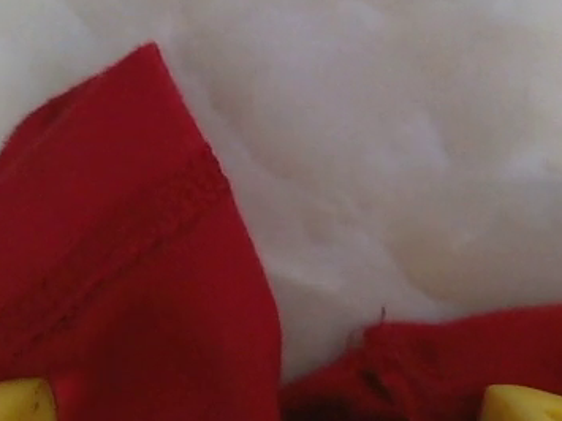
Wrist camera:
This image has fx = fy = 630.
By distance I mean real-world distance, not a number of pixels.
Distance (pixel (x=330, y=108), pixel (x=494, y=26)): 2.9cm
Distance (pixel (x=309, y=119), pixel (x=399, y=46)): 1.8cm
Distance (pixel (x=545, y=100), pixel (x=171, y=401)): 7.7cm
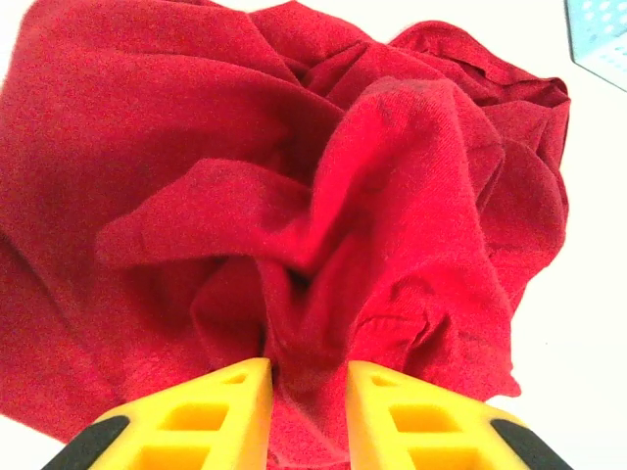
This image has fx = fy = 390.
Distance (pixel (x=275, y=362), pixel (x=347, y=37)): 21.0cm
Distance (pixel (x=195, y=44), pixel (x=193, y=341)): 13.1cm
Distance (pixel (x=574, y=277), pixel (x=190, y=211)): 37.8cm
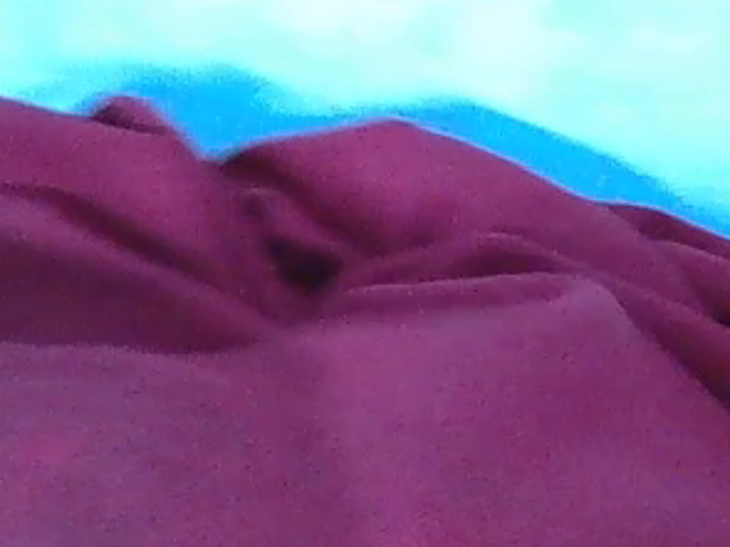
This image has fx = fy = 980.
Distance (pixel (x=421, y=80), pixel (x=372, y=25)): 2.8cm
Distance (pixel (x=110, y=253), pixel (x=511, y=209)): 9.8cm
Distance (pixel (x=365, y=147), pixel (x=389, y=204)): 1.9cm
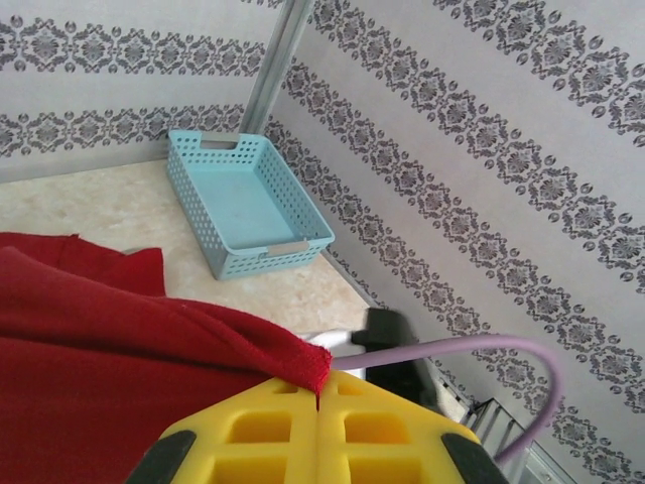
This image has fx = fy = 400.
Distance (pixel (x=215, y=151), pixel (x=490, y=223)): 51.5cm
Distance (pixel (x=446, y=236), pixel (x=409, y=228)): 7.0cm
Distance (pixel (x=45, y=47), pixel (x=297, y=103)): 42.6cm
